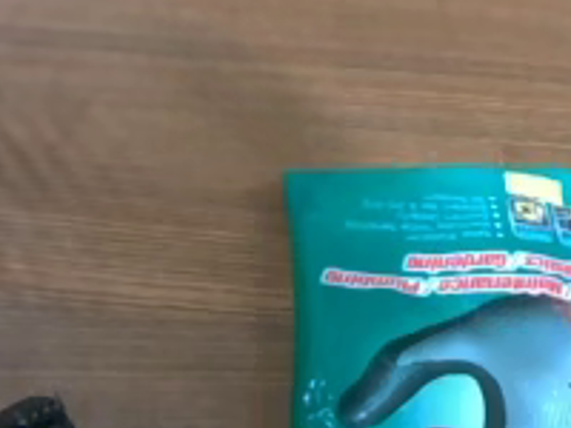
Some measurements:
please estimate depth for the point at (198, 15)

~43.7 cm

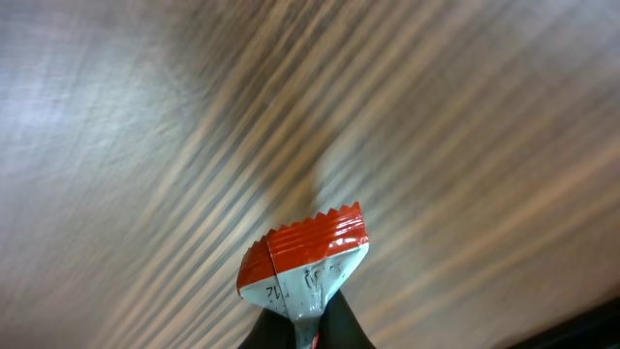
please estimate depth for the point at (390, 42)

~6.9 cm

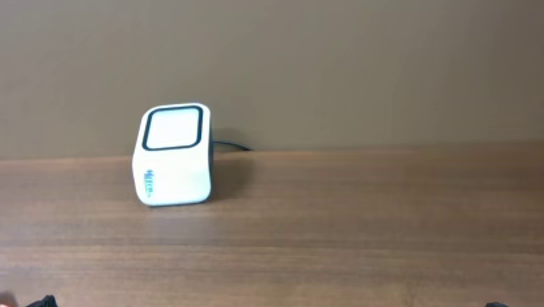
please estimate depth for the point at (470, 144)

~60.8 cm

